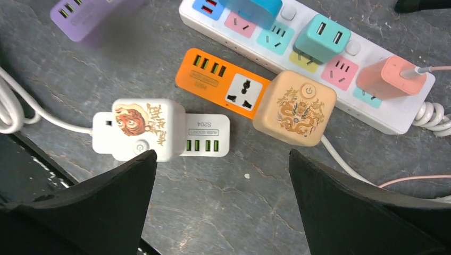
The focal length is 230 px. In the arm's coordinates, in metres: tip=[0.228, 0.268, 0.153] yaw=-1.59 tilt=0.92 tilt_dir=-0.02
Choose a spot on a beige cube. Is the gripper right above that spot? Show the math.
Beige cube: pixel (295, 109)
Where the gripper would land: (224, 146)
Gap right in the image ≈ 0.063 m
Gap up in the image ≈ 0.035 m
Image right, in the arm's axes = (cos(yaw), sin(yaw)) = (cos(-1.59), sin(-1.59)) = (-0.019, -1.000)
Image up, in the arm's axes = (-sin(yaw), cos(yaw)) = (1.000, -0.019)
Move = gap right * image right + gap up * image up = 0.063 * (-0.019, -1.000) + 0.035 * (1.000, -0.019) = (0.034, -0.064) m
Goal = tip + move = (0.228, 0.268) + (0.034, -0.064) = (0.262, 0.204) m
Length of the move = sqrt(0.034^2 + (-0.064)^2) = 0.072 m
Lined up (within 0.02 m)? 0.072 >= 0.02, so no
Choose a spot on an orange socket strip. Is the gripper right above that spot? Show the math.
Orange socket strip: pixel (207, 74)
Where the gripper would land: (224, 146)
Gap right in the image ≈ -0.018 m
Gap up in the image ≈ 0.082 m
Image right, in the arm's axes = (cos(yaw), sin(yaw)) = (cos(-1.59), sin(-1.59)) = (-0.019, -1.000)
Image up, in the arm's axes = (-sin(yaw), cos(yaw)) = (1.000, -0.019)
Move = gap right * image right + gap up * image up = -0.018 * (-0.019, -1.000) + 0.082 * (1.000, -0.019) = (0.082, 0.016) m
Goal = tip + move = (0.228, 0.268) + (0.082, 0.016) = (0.310, 0.284) m
Length of the move = sqrt(0.082^2 + 0.016^2) = 0.084 m
Lined up (within 0.02 m)? 0.084 >= 0.02, so no
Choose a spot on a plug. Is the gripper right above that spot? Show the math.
Plug: pixel (324, 36)
Where the gripper would land: (224, 146)
Gap right in the image ≈ 0.097 m
Gap up in the image ≈ 0.106 m
Image right, in the arm's axes = (cos(yaw), sin(yaw)) = (cos(-1.59), sin(-1.59)) = (-0.019, -1.000)
Image up, in the arm's axes = (-sin(yaw), cos(yaw)) = (1.000, -0.019)
Move = gap right * image right + gap up * image up = 0.097 * (-0.019, -1.000) + 0.106 * (1.000, -0.019) = (0.104, -0.099) m
Goal = tip + move = (0.228, 0.268) + (0.104, -0.099) = (0.332, 0.169) m
Length of the move = sqrt(0.104^2 + (-0.099)^2) = 0.144 m
Lined up (within 0.02 m)? 0.144 >= 0.02, so no
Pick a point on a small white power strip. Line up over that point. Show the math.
Small white power strip: pixel (389, 115)
Where the gripper would land: (224, 146)
Gap right in the image ≈ 0.189 m
Gap up in the image ≈ 0.035 m
Image right, in the arm's axes = (cos(yaw), sin(yaw)) = (cos(-1.59), sin(-1.59)) = (-0.019, -1.000)
Image up, in the arm's axes = (-sin(yaw), cos(yaw)) = (1.000, -0.019)
Move = gap right * image right + gap up * image up = 0.189 * (-0.019, -1.000) + 0.035 * (1.000, -0.019) = (0.031, -0.190) m
Goal = tip + move = (0.228, 0.268) + (0.031, -0.190) = (0.259, 0.078) m
Length of the move = sqrt(0.031^2 + (-0.190)^2) = 0.193 m
Lined up already (within 0.02 m)? 0.193 >= 0.02, so no
